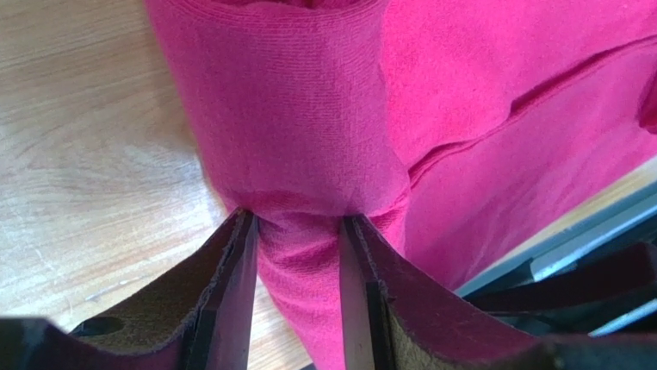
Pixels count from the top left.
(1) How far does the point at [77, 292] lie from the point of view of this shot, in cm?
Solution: Depth: 15.9 cm.
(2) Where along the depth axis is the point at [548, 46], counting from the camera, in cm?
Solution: 19.3 cm, roughly.
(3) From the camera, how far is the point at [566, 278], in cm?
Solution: The point at [566, 278] sits about 24.6 cm away.
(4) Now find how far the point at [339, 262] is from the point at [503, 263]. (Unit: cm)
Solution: Roughly 21.4 cm.
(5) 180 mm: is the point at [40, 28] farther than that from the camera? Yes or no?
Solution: No.
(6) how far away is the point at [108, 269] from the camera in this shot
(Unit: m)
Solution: Looks like 0.160 m.
